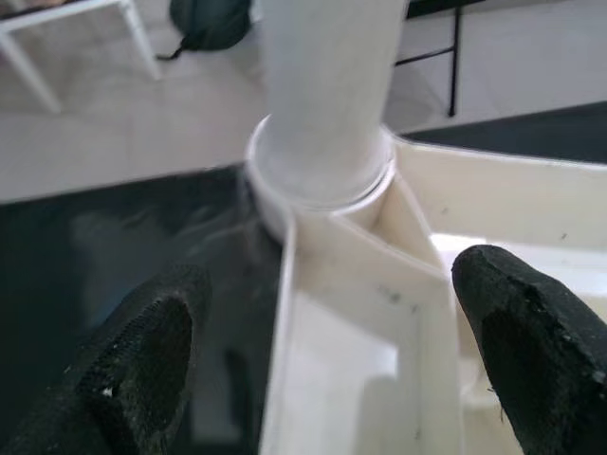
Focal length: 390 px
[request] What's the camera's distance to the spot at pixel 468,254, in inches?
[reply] 3.8 in.
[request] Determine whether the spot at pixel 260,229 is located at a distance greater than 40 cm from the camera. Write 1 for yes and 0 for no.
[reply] 0
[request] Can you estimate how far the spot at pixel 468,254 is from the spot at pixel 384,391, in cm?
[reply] 7.6 cm.
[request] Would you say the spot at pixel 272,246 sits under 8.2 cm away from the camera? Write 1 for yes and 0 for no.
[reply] 0
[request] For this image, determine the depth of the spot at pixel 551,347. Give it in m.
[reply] 0.064 m.
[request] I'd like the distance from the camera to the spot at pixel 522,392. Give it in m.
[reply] 0.069 m.
